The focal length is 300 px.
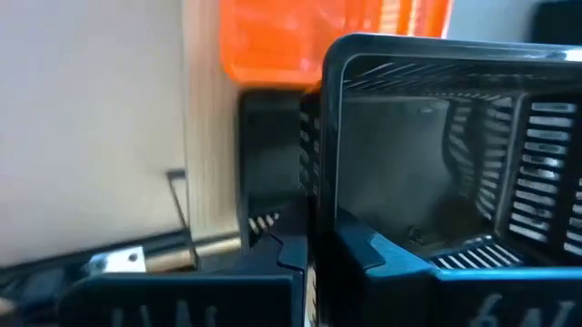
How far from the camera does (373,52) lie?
0.08m

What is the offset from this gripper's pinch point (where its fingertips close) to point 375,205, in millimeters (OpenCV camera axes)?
(41, 7, 73)

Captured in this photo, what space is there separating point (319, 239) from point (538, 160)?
0.585 feet

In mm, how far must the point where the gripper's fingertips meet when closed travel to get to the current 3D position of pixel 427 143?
113

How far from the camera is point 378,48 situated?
0.08 meters

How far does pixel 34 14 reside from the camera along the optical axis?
25.0 centimetres

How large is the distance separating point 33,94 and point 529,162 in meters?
0.40

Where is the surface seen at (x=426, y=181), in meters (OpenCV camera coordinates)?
(0.088, 0.011, 0.191)

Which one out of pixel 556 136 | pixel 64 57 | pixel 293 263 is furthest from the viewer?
pixel 64 57

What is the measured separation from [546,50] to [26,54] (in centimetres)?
35.5

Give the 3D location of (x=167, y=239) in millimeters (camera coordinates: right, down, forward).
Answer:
(-135, 82, 322)

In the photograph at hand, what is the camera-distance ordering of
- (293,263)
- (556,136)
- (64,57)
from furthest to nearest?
(64,57) → (556,136) → (293,263)

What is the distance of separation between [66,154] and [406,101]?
30.8 cm

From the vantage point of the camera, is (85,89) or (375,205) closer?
(375,205)

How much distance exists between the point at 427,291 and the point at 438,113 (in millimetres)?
170

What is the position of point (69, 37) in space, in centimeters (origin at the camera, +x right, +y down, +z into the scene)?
(-20.1, -11.5, 26.5)

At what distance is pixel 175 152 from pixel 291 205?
0.864ft

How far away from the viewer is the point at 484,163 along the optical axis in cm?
19.7

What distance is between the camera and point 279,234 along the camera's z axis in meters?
0.07

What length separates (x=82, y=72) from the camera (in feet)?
0.91

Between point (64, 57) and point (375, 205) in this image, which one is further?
point (64, 57)

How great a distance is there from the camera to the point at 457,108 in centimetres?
18.7

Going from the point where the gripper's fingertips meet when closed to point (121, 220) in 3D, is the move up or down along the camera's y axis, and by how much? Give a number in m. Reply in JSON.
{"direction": "down", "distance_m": 0.040}

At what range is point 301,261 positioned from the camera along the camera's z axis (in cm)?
6.2

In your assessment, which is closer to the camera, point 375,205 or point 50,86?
point 375,205

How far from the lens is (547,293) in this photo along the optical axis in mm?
35

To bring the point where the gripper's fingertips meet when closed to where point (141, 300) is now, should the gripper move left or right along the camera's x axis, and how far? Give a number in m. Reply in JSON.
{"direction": "left", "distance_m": 0.028}
